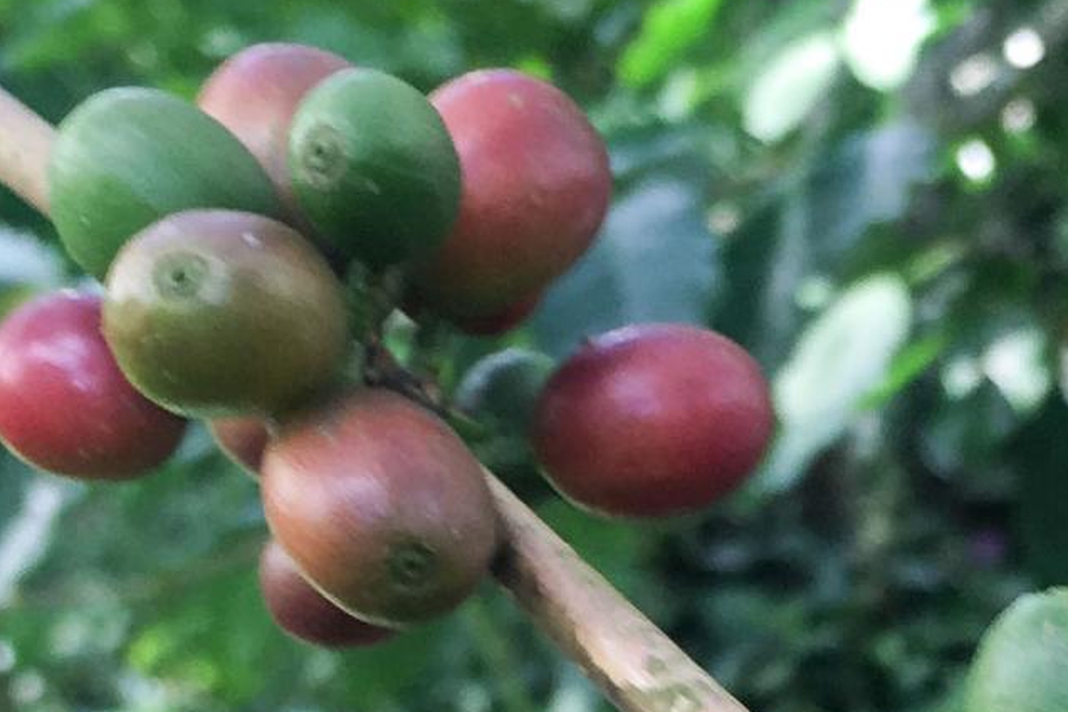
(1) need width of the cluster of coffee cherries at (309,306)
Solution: 4.3 centimeters
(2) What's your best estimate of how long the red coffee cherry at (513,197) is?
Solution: 1.6 centimeters
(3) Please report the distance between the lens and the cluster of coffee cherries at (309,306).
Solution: 16.5 centimeters
